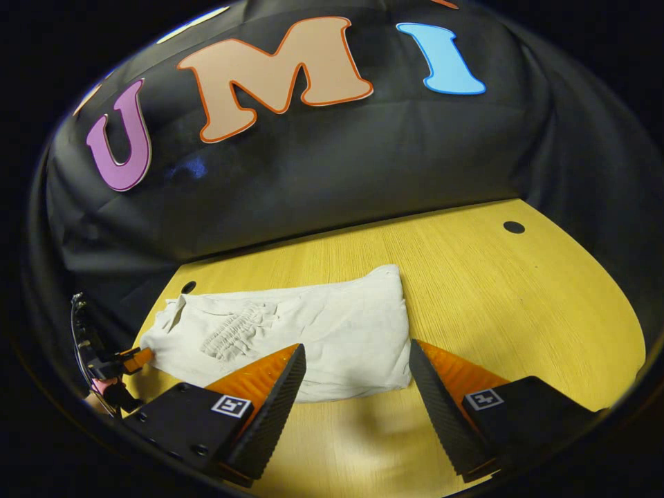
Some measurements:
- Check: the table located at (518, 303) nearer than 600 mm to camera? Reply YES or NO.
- YES
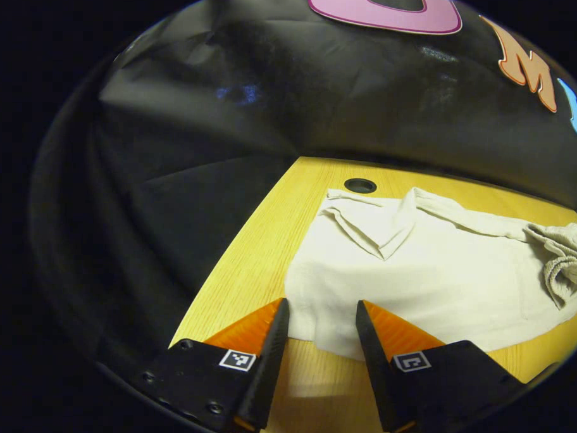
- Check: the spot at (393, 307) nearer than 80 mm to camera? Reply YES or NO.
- NO
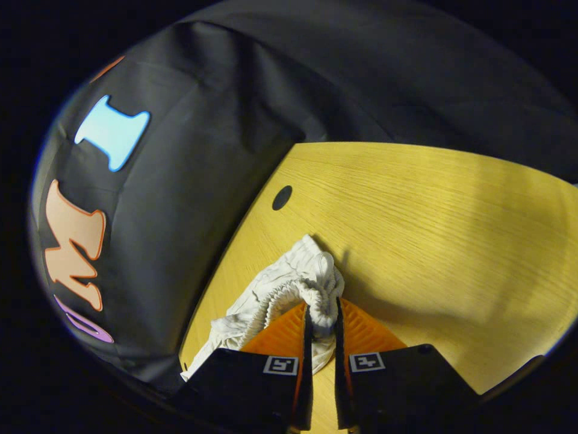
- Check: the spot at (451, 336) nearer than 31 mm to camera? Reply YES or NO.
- NO
